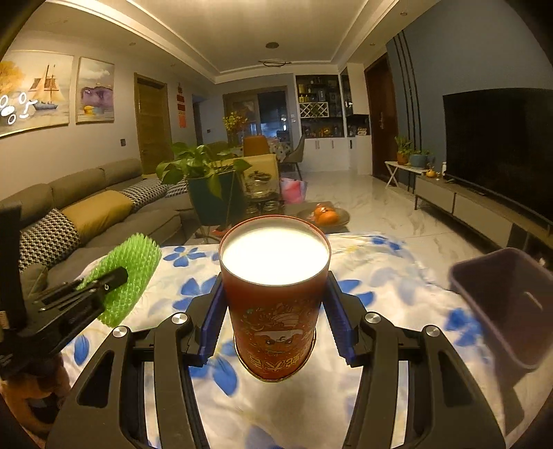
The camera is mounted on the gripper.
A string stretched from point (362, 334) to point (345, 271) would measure 23.5 cm.
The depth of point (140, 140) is 233.5 cm.
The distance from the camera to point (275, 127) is 466.3 cm.
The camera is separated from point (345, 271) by 29.1 cm.
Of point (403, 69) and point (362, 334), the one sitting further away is point (403, 69).
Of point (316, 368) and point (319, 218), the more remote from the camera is point (319, 218).
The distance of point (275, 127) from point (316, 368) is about 513.0 cm.
